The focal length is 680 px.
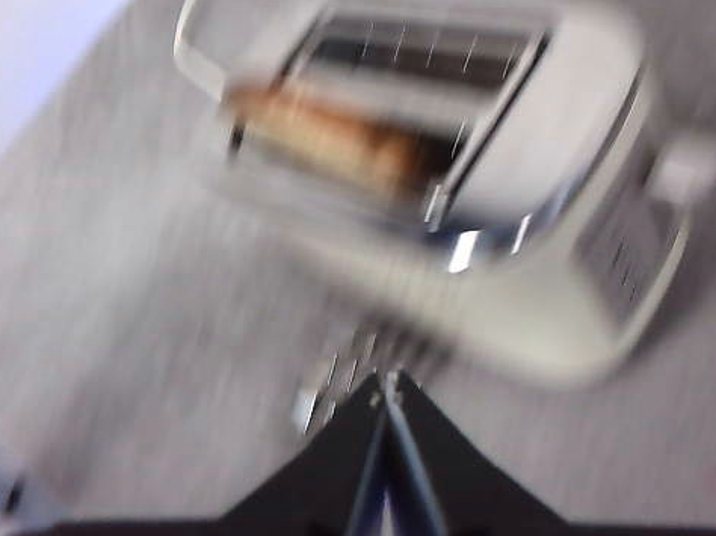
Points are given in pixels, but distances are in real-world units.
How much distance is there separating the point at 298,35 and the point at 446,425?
13.77 inches

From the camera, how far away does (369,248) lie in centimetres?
32.9

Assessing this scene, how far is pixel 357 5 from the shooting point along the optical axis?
1.311 feet

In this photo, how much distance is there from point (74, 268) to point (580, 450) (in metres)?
0.553

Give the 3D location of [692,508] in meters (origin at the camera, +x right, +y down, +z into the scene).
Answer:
(0.177, 0.127, 0.356)

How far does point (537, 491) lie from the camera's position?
0.398 metres

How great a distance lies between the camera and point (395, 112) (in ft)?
1.116

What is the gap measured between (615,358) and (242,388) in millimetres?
291

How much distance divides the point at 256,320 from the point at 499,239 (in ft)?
1.091

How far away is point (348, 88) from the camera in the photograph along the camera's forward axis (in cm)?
36.7

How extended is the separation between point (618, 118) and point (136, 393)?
470 mm

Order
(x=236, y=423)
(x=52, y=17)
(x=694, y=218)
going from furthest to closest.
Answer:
(x=52, y=17)
(x=236, y=423)
(x=694, y=218)

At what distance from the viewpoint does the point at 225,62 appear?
2.559ft

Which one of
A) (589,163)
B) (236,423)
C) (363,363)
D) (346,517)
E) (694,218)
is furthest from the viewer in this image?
(236,423)

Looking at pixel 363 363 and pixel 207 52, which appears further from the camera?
pixel 207 52

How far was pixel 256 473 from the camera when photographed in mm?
501

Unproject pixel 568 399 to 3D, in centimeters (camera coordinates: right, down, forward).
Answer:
(12.9, 8.1, 41.4)

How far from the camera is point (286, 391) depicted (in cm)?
52.2

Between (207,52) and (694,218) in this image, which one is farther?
(207,52)

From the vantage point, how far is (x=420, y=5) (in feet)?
1.212

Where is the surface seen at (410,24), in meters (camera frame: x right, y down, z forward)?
(0.028, -0.132, 0.366)

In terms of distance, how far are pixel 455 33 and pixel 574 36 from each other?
0.064m

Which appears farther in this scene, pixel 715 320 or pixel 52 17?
pixel 52 17
